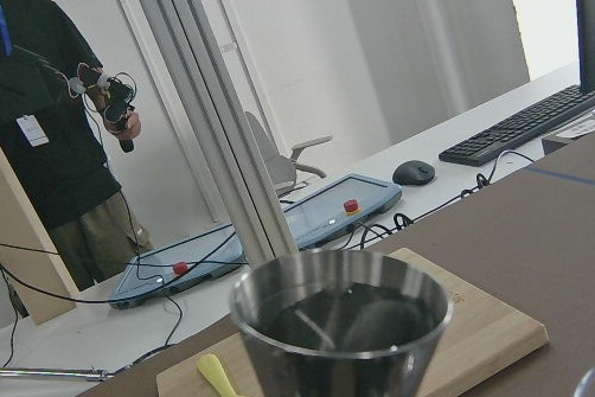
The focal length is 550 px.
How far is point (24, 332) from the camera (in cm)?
120.8
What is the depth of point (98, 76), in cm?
120.8
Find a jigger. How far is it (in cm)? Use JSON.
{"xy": [340, 327], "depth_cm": 17.9}
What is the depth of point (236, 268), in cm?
110.6
